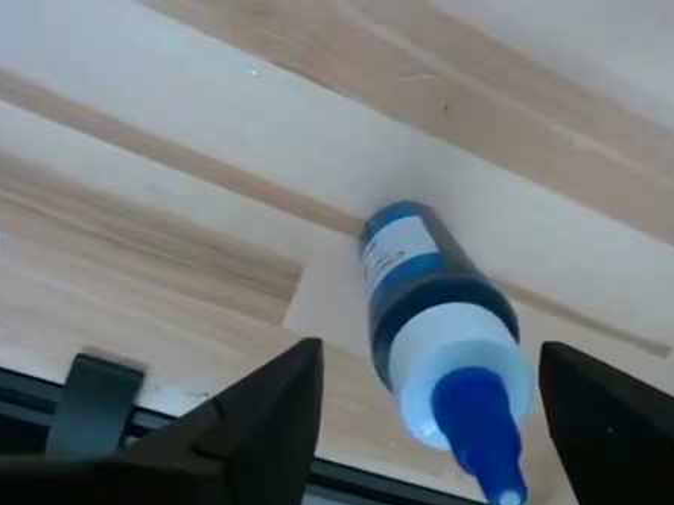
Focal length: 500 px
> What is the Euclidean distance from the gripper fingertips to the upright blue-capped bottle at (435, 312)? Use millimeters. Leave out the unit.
15
